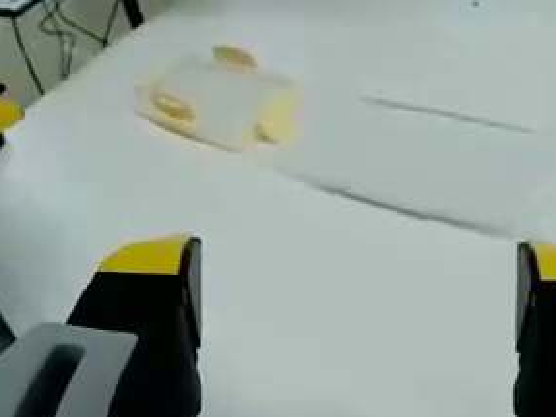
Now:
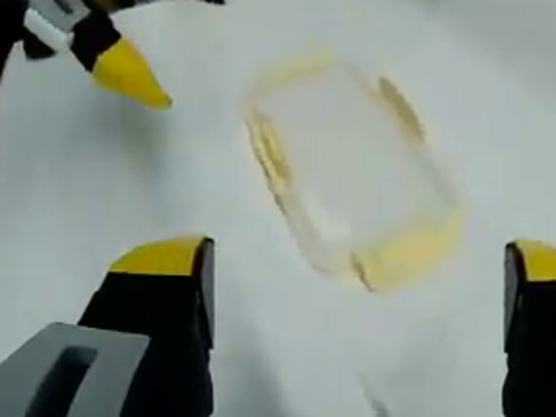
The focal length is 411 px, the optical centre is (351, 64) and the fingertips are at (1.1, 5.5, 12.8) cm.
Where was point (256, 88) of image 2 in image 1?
[138, 98]
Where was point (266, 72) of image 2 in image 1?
[139, 86]
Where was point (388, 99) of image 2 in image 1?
[224, 60]
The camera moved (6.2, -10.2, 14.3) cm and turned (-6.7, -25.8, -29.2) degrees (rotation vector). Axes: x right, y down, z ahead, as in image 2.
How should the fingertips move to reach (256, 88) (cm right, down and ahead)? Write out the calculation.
In image 1: (138, 98)
Lens distortion: too large to triangulate
Estimated depth ≈ 33.7 cm
Right of the camera = (x - centre x) * depth / focal length = (256 - 351) * 33.7 / 411 = -7.8 cm
Down from the camera = (y - centre y) * depth / focal length = (88 - 64) * 33.7 / 411 = 2.0 cm
Offset = (right, down, depth) - fingertips = (-7.8, 2.0, 33.7) - (1.1, 5.5, 12.8) = (-8.9, -3.5, 20.9) cm
Between the fingers? no
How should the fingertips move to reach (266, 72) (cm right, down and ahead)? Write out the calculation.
In image 1: (139, 86)
Lens distortion: too large to triangulate
Estimated depth ≈ 35.4 cm
Right of the camera ≈ -7.5 cm
Down from the camera ≈ 0.7 cm
Offset = (right, down, depth) - fingertips = (-7.5, 0.7, 35.4) - (1.1, 5.5, 12.8) = (-8.6, -4.8, 22.6) cm
Between the fingers? no
